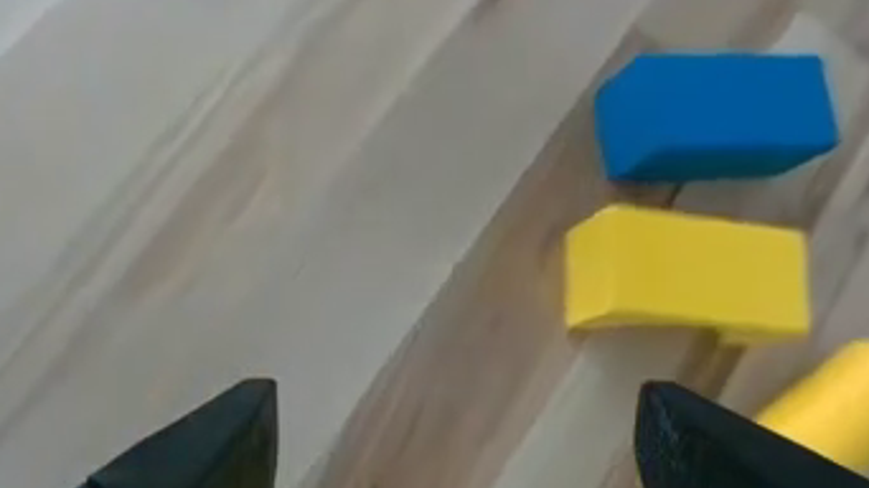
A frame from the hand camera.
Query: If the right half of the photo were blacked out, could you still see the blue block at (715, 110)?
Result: no
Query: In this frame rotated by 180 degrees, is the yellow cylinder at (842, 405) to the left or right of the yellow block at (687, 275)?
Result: left
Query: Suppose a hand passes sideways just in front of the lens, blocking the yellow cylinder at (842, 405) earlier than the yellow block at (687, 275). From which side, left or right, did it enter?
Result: right
